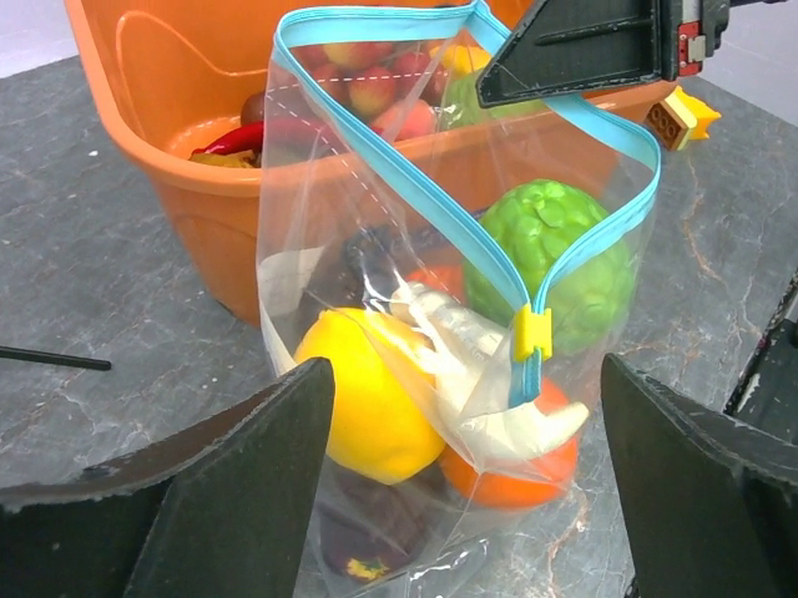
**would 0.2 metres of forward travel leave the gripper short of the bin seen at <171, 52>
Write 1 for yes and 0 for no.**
1

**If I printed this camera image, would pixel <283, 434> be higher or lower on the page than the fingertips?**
lower

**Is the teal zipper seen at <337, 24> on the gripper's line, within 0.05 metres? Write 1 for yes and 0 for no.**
0

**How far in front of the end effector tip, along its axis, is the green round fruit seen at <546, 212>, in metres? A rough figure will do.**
~0.08 metres

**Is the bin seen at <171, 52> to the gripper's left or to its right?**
left

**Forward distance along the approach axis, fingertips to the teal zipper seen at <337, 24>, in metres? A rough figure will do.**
~0.13 metres

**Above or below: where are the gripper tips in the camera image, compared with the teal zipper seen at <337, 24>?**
below

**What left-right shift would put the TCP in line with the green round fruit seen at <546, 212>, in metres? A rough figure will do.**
right 0.03 metres

